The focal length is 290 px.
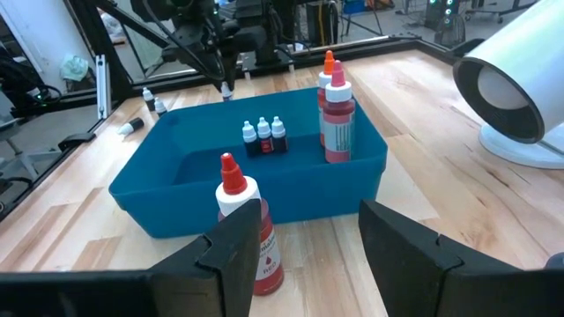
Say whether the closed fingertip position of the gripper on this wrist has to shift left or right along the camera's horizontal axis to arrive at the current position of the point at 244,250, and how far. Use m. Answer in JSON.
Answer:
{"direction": "left", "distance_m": 0.021}

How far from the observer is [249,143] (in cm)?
37.5

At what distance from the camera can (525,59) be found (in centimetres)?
24.1

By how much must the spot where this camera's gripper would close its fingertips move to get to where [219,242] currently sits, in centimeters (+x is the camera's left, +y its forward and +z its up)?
(2.6, -3.8, -0.2)

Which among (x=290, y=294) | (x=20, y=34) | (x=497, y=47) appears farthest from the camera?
(x=20, y=34)

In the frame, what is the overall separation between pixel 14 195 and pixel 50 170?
2.68 inches

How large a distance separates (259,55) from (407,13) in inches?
152.79

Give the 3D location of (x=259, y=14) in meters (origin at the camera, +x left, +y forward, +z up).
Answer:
(0.046, 0.609, 0.310)

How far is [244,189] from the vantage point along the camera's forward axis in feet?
0.567

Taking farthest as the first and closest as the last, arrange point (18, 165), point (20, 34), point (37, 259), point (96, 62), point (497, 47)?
1. point (20, 34)
2. point (96, 62)
3. point (18, 165)
4. point (37, 259)
5. point (497, 47)

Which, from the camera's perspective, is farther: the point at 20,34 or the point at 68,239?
the point at 20,34

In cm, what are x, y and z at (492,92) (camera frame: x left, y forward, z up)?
(-22.0, 29.5, 7.0)

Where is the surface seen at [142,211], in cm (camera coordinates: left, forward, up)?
(12.3, 25.3, -4.6)

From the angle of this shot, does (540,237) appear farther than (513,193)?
No

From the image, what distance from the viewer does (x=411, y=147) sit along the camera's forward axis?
36.1 cm

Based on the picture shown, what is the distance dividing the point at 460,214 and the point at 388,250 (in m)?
0.226

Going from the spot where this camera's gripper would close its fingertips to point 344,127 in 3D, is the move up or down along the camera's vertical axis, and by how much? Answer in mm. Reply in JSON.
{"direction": "up", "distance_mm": 54}

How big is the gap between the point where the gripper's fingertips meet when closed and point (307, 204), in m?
0.158

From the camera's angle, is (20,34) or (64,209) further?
(20,34)

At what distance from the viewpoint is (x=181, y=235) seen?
282 millimetres

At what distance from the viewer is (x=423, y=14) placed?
3.495m

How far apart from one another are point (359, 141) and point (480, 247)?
14.7cm

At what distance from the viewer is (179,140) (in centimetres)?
41.0

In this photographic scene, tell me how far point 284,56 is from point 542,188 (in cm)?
57.2

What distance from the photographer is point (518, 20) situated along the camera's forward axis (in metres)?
0.260

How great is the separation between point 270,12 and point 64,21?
3.504 metres

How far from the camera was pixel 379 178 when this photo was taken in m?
0.250
